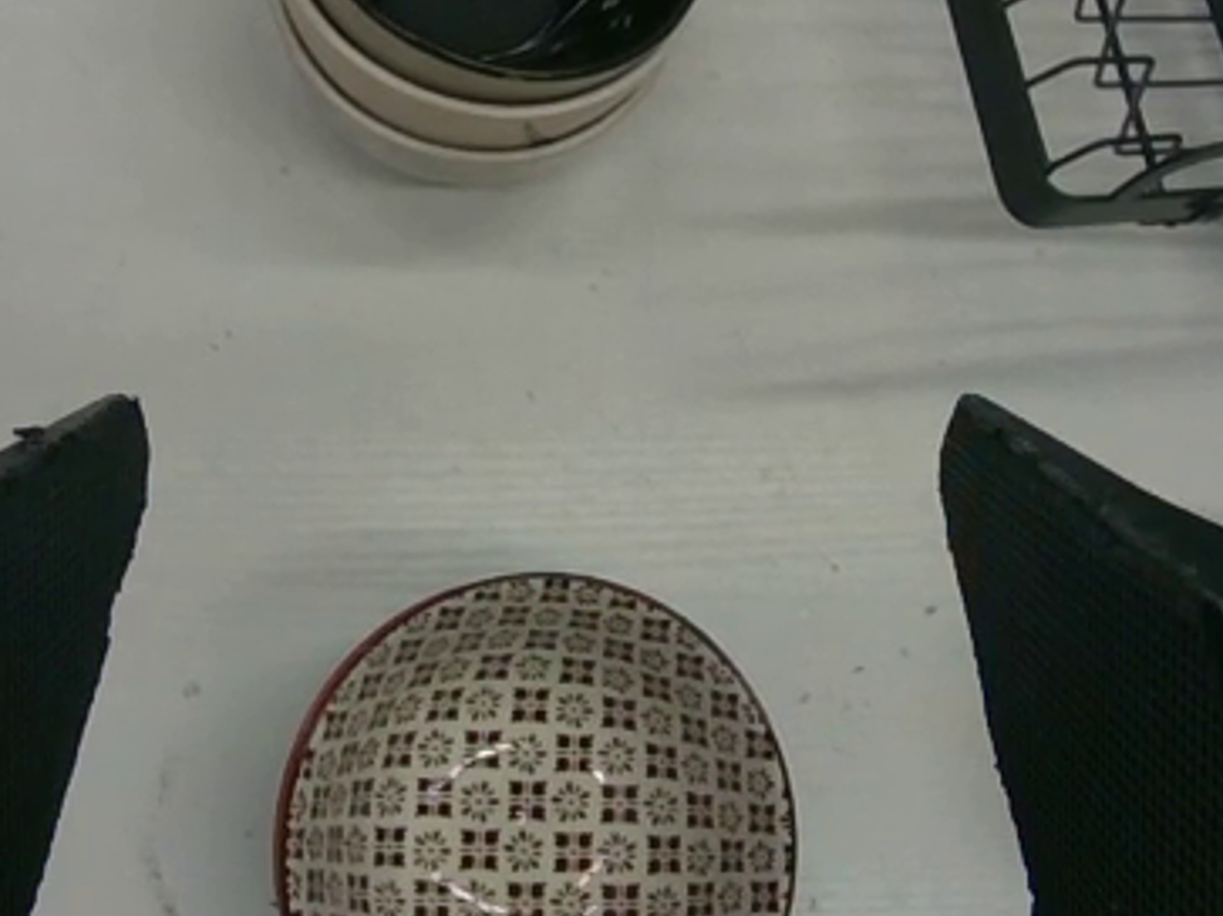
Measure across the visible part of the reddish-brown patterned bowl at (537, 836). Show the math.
True size ≈ 11.5 cm
Opposite edges: (281, 825), (793, 825)
Size in the image = 793 - 281 = 512 px
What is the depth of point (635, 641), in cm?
32.2
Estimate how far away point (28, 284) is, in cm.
37.6
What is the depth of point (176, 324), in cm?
38.2
